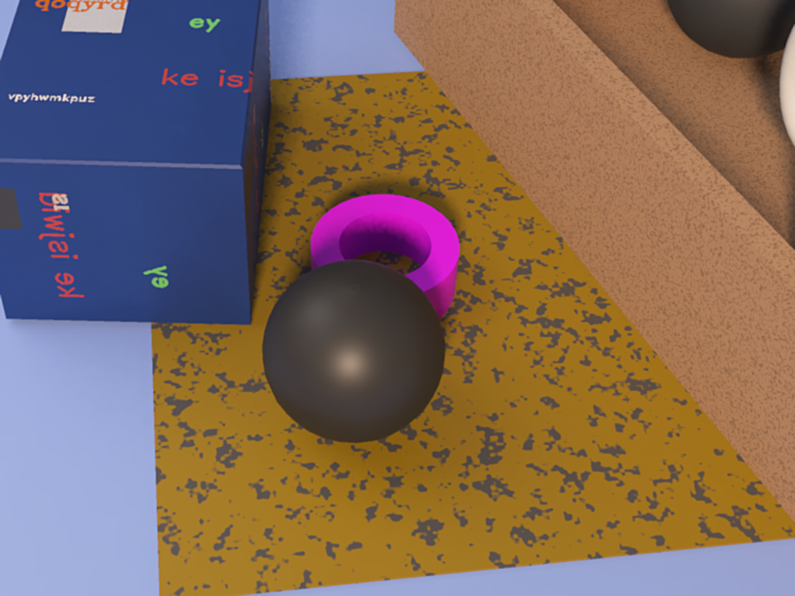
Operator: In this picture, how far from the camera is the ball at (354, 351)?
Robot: The ball at (354, 351) sits 39.9 centimetres from the camera.
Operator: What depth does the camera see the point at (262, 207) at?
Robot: The point at (262, 207) has a depth from the camera of 51.2 centimetres.
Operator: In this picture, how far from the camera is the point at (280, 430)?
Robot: The camera's distance to the point at (280, 430) comes out to 44.0 centimetres.
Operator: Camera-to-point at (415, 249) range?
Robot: From the viewpoint of this photo, the point at (415, 249) is 49.2 centimetres away.
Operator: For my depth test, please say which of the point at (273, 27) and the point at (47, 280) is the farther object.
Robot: Between the point at (273, 27) and the point at (47, 280), the object deeper in the scene is the point at (273, 27).
